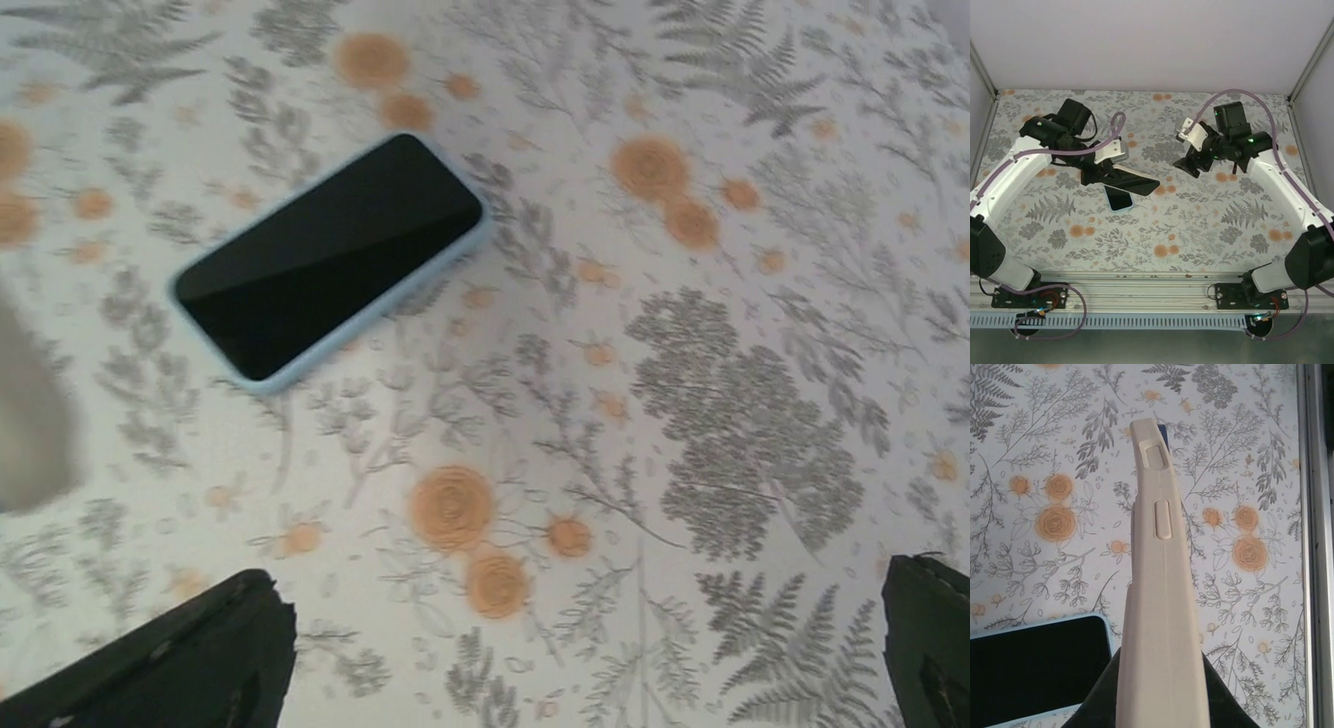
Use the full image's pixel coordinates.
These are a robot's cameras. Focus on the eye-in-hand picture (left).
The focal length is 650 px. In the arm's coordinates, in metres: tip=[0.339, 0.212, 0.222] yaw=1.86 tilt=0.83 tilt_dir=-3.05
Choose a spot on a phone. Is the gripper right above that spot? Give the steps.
Phone: pixel (330, 252)
Spot straight below the gripper: (501, 611)
Error right in the image ≈ -0.092 m
Error up in the image ≈ 0.165 m
Image right, in the arm's axes = (cos(yaw), sin(yaw)) = (cos(1.86), sin(1.86)) = (-0.285, 0.958)
Image up, in the arm's axes = (-sin(yaw), cos(yaw)) = (-0.958, -0.285)
Move = error right × image right + error up × image up = -0.092 × (-0.285, 0.958) + 0.165 × (-0.958, -0.285) = (-0.132, -0.135) m
New position = tip + move = (0.339, 0.212) + (-0.132, -0.135) = (0.207, 0.077) m
Length of the move = √((-0.132)² + (-0.135)²) = 0.189 m
Lined up (within 0.02 m)? 0.189 ≥ 0.02, so no
